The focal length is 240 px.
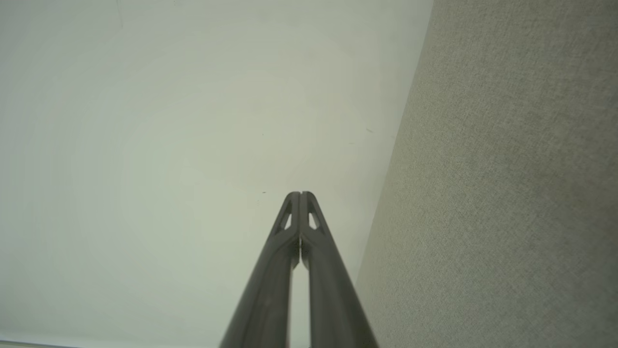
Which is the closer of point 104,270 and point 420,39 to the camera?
point 420,39

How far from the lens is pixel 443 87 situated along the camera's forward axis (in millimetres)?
245

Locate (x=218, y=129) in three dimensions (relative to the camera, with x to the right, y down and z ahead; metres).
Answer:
(-0.199, -0.097, 0.529)

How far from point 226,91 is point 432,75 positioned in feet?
1.258

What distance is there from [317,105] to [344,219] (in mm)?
323

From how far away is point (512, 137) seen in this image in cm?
15.4

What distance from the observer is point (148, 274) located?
2.630 feet

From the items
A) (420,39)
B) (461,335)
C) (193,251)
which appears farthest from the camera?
(193,251)

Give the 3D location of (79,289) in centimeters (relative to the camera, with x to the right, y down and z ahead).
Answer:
(-86.7, 44.7, 85.7)

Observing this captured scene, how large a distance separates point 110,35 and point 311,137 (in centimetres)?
44.3

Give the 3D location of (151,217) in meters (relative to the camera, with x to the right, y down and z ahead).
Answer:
(-0.442, 0.127, 0.664)

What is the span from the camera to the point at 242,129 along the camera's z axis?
527 mm

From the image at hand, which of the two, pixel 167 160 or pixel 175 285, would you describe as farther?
pixel 175 285

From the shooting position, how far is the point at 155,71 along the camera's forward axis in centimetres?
47.4

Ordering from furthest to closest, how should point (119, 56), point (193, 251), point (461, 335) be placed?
point (193, 251)
point (119, 56)
point (461, 335)

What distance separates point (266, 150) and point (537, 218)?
1.582ft

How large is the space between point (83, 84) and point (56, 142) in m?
0.169

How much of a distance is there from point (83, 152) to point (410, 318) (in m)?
0.759

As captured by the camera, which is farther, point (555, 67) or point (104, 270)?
point (104, 270)

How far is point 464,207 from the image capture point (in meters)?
0.197

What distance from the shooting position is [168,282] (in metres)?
0.770

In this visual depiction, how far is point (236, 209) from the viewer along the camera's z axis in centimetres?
64.7

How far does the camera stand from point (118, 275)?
31.62 inches
